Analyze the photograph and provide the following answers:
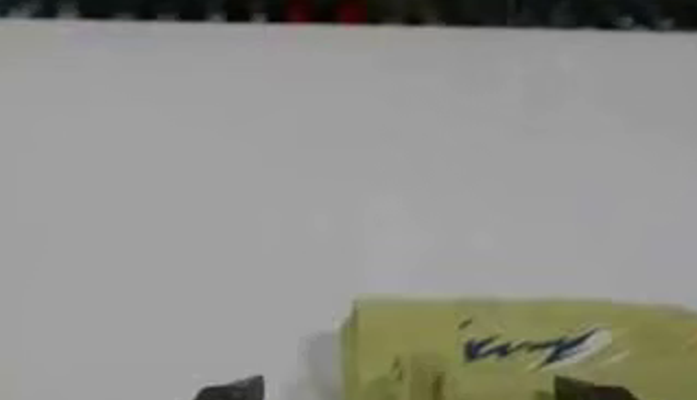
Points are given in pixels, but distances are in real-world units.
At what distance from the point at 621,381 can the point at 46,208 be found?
25.9 centimetres

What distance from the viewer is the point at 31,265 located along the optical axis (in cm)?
30.2

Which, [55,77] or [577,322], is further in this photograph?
[55,77]

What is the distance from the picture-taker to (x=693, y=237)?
346mm

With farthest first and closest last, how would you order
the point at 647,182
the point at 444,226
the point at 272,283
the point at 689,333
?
the point at 647,182
the point at 444,226
the point at 272,283
the point at 689,333

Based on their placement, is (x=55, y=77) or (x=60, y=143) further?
(x=55, y=77)

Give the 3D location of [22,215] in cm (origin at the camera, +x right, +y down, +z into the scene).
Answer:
(-14.8, 0.7, 33.2)

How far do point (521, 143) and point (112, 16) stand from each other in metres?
0.941

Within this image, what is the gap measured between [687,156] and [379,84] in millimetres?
193

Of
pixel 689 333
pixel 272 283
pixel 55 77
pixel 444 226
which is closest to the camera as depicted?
pixel 689 333

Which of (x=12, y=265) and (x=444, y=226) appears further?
(x=444, y=226)

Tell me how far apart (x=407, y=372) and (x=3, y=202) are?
21.5 cm

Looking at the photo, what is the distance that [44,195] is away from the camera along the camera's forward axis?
0.346 meters

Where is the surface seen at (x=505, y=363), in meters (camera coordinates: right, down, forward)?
(0.054, 0.056, 0.243)

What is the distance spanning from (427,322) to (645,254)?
0.432 feet

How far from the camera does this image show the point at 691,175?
0.397m

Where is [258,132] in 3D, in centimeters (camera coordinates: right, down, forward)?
(-5.0, -3.8, 41.0)

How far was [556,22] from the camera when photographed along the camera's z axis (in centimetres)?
100.4

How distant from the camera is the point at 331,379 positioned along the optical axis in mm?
257

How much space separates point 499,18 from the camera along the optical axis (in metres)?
1.032

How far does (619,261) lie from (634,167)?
9.4 centimetres

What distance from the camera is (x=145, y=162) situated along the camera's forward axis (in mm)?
376

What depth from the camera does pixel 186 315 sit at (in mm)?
281
